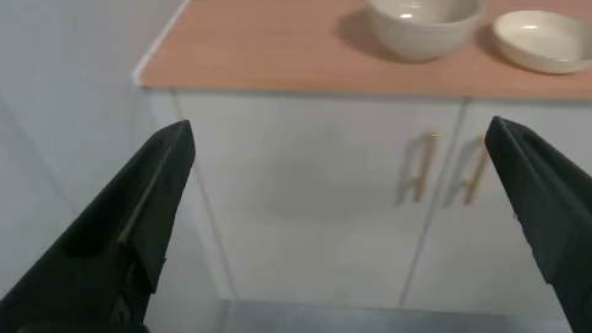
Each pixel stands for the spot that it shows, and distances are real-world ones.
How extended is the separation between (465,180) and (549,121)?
138 millimetres

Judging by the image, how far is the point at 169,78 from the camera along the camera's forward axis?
472 mm

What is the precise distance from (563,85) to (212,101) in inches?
16.98

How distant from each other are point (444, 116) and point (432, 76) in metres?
0.053

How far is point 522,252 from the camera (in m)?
0.700

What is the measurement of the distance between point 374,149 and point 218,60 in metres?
0.234

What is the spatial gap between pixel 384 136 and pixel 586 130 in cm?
25.4

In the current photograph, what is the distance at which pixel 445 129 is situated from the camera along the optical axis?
0.505 m

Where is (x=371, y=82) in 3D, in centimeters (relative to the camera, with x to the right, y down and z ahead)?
(8.7, -9.7, 45.6)

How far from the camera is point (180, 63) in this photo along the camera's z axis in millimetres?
483

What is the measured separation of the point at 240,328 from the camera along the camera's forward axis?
3.395ft

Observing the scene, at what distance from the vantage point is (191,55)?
0.493 metres

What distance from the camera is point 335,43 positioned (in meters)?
0.530

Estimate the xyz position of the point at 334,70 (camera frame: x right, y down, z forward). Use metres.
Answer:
(0.047, -0.115, 0.477)

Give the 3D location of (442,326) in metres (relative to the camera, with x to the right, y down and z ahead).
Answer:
(0.375, 0.408, 1.024)

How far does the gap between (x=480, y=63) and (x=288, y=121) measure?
0.853 feet

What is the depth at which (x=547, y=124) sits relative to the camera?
0.484 m

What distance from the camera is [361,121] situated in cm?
50.7
